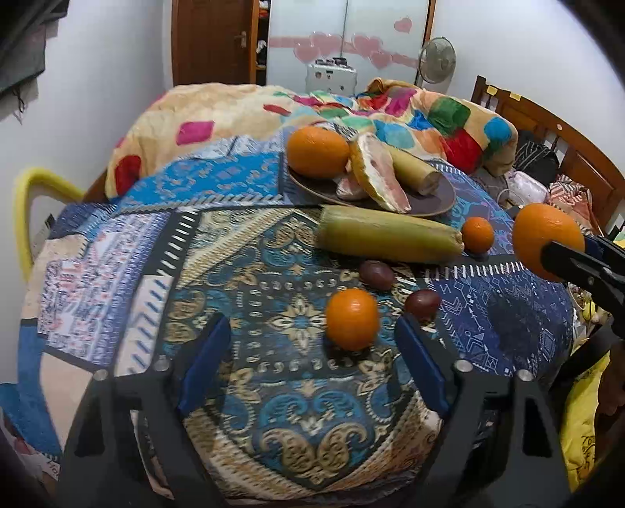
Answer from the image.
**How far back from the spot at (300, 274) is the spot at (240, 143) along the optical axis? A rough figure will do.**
0.28m, approximately.

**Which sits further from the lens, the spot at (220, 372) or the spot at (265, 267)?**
The spot at (265, 267) lies farther out.

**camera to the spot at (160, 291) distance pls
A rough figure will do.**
I'd estimate 0.15m.

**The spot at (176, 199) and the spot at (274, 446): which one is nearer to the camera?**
The spot at (274, 446), it seems.

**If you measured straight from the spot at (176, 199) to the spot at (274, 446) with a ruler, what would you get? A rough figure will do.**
Estimated: 0.25m.

